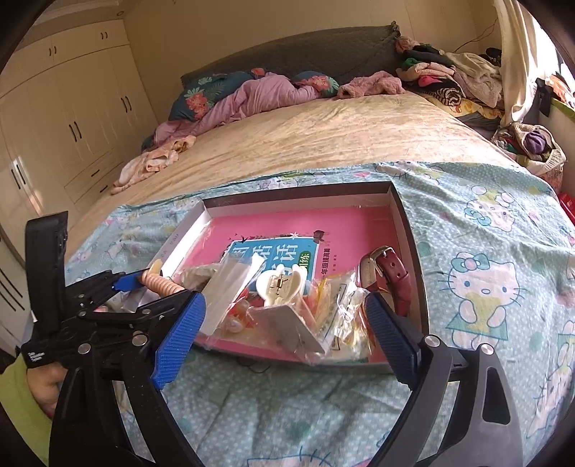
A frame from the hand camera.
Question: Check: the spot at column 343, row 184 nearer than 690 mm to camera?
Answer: Yes

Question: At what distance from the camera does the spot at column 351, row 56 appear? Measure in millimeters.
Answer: 1282 mm

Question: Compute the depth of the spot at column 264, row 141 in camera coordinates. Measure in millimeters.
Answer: 669 mm

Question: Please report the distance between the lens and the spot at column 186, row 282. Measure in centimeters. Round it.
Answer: 22 cm

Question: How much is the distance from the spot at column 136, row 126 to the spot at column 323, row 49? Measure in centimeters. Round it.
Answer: 223 cm

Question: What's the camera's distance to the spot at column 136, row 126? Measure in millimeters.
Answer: 1963 mm

